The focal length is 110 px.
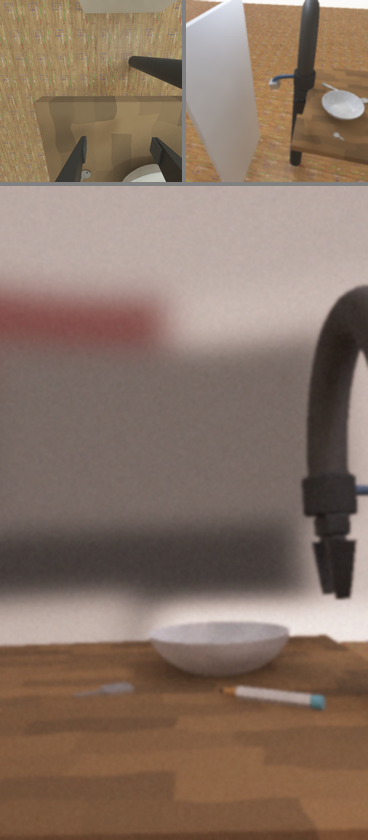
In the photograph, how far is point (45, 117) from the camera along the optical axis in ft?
0.625

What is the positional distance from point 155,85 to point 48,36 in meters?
0.951

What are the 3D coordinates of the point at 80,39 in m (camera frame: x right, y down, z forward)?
(-0.077, -0.390, 0.881)

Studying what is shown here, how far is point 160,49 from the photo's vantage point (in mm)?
853

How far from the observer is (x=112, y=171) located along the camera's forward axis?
0.219 m

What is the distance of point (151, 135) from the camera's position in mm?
187

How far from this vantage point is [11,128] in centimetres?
119.5

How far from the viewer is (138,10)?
0.755 metres

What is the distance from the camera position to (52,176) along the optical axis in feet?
0.766

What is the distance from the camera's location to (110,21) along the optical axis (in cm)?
82.3

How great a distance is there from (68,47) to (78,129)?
32.82 inches

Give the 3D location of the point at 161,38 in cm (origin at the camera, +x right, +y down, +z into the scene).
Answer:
(53.3, -40.0, 82.8)

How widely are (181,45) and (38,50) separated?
1.116 m

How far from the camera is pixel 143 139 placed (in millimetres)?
191

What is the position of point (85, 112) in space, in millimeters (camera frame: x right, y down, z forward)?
(-9, 34, 182)

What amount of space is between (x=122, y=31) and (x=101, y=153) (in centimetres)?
86.9
